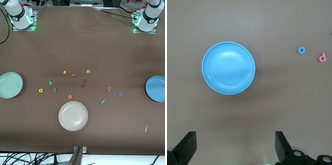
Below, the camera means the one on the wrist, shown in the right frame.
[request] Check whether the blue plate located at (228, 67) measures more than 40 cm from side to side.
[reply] No
